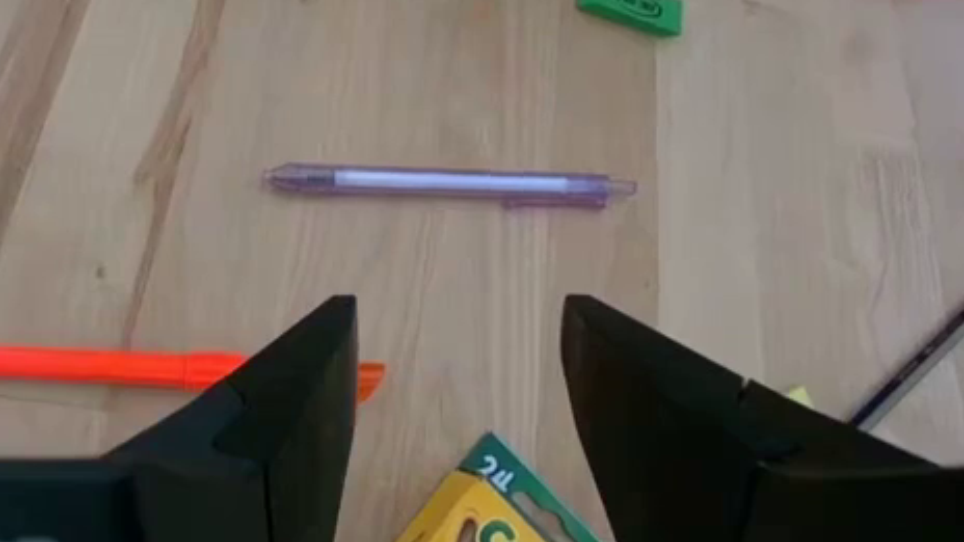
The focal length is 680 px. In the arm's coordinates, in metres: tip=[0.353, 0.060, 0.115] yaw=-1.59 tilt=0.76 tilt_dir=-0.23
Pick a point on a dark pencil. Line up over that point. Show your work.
Dark pencil: pixel (904, 376)
Spot straight below the gripper: (351, 397)
Error right in the picture ~ 0.228 m
Error up in the picture ~ 0.012 m
Picture right, in the arm's axes = (cos(yaw), sin(yaw)) = (cos(-1.59), sin(-1.59)) = (-0.019, -1.000)
Picture up, in the arm's axes = (-sin(yaw), cos(yaw)) = (1.000, -0.019)
Move = error right * picture right + error up * picture up = 0.228 * (-0.019, -1.000) + 0.012 * (1.000, -0.019) = (0.008, -0.228) m
Goal = tip + move = (0.353, 0.060) + (0.008, -0.228) = (0.361, -0.168) m
Distance to move = sqrt(0.008**2 + (-0.228)**2) = 0.228 m
Lined up before the move (within 0.02 m)? 0.228 >= 0.02, so no
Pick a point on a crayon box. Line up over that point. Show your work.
Crayon box: pixel (480, 532)
Spot straight below the gripper: (351, 397)
Error right in the picture ~ 0.035 m
Error up in the picture ~ -0.039 m
Picture right, in the arm's axes = (cos(yaw), sin(yaw)) = (cos(-1.59), sin(-1.59)) = (-0.019, -1.000)
Picture up, in the arm's axes = (-sin(yaw), cos(yaw)) = (1.000, -0.019)
Move = error right * picture right + error up * picture up = 0.035 * (-0.019, -1.000) + (-0.039) * (1.000, -0.019) = (-0.040, -0.034) m
Goal = tip + move = (0.353, 0.060) + (-0.040, -0.034) = (0.313, 0.026) m
Distance to move = sqrt((-0.040)**2 + (-0.034)**2) = 0.052 m
Lined up before the move (within 0.02 m)? 0.052 >= 0.02, so no
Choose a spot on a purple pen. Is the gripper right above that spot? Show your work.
Purple pen: pixel (522, 190)
Spot straight below the gripper: (351, 397)
Error right in the picture ~ 0.064 m
Error up in the picture ~ 0.077 m
Picture right, in the arm's axes = (cos(yaw), sin(yaw)) = (cos(-1.59), sin(-1.59)) = (-0.019, -1.000)
Picture up, in the arm's axes = (-sin(yaw), cos(yaw)) = (1.000, -0.019)
Move = error right * picture right + error up * picture up = 0.064 * (-0.019, -1.000) + 0.077 * (1.000, -0.019) = (0.076, -0.065) m
Goal = tip + move = (0.353, 0.060) + (0.076, -0.065) = (0.429, -0.005) m
Distance to move = sqrt(0.076**2 + (-0.065)**2) = 0.100 m
Lined up (within 0.02 m)? 0.100 >= 0.02, so no
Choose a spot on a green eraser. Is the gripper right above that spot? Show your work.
Green eraser: pixel (613, 1)
Spot straight below the gripper: (351, 397)
Error right in the picture ~ 0.112 m
Error up in the picture ~ 0.171 m
Picture right, in the arm's axes = (cos(yaw), sin(yaw)) = (cos(-1.59), sin(-1.59)) = (-0.019, -1.000)
Picture up, in the arm's axes = (-sin(yaw), cos(yaw)) = (1.000, -0.019)
Move = error right * picture right + error up * picture up = 0.112 * (-0.019, -1.000) + 0.171 * (1.000, -0.019) = (0.169, -0.115) m
Goal = tip + move = (0.353, 0.060) + (0.169, -0.115) = (0.522, -0.055) m
Distance to move = sqrt(0.169**2 + (-0.115)**2) = 0.204 m
Lined up (within 0.02 m)? 0.204 >= 0.02, so no
